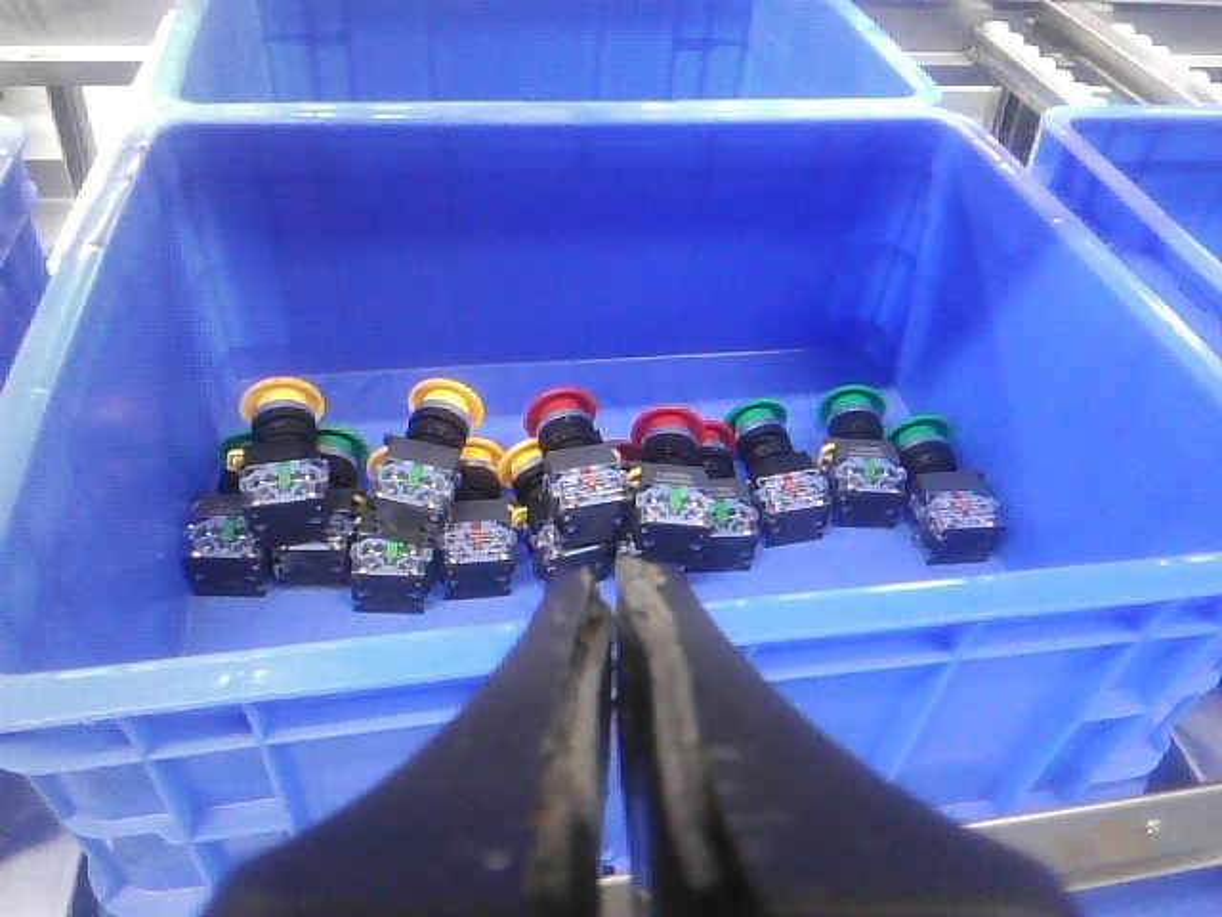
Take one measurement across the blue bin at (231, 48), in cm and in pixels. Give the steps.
Physical size ≈ 42.6 cm
Opposite edges: (165, 51), (900, 51)
Apparent size = 900 − 165 = 735 px
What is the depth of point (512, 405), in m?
0.549
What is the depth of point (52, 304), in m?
0.333
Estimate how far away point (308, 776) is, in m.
0.271
